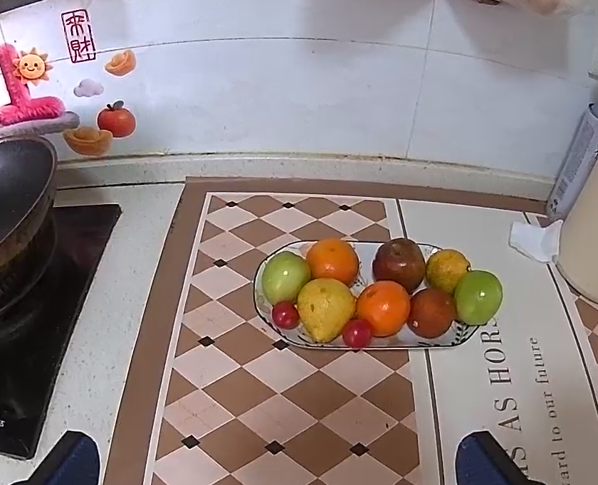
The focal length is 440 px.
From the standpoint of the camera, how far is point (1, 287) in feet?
1.402

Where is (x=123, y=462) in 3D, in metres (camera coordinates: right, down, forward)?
(-0.173, 0.213, 0.365)

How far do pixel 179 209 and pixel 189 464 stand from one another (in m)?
0.381

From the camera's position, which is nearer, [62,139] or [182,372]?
[182,372]

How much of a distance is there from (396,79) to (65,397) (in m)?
0.585

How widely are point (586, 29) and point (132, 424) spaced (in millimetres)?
780

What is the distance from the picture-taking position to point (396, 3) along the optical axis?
1.627 ft

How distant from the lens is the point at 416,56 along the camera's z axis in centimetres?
54.8

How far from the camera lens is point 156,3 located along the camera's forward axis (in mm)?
489

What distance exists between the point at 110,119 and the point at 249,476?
0.542m

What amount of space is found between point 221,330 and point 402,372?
0.689 ft

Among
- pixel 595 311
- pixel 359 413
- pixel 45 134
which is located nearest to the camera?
pixel 359 413

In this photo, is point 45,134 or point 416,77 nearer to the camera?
point 416,77

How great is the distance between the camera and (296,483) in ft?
1.190

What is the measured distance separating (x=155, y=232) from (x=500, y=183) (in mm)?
555

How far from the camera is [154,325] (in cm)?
48.6

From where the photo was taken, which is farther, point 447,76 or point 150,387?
point 447,76

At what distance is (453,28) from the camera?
1.684 feet

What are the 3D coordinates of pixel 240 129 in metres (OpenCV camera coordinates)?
(-0.086, -0.171, 0.639)

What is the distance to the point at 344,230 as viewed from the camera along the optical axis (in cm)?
61.4

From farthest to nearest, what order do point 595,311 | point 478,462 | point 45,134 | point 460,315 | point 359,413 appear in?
1. point 45,134
2. point 595,311
3. point 460,315
4. point 359,413
5. point 478,462

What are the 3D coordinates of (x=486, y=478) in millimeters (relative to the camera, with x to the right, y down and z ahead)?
(47, 56, 89)

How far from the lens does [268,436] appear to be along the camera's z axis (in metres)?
0.396
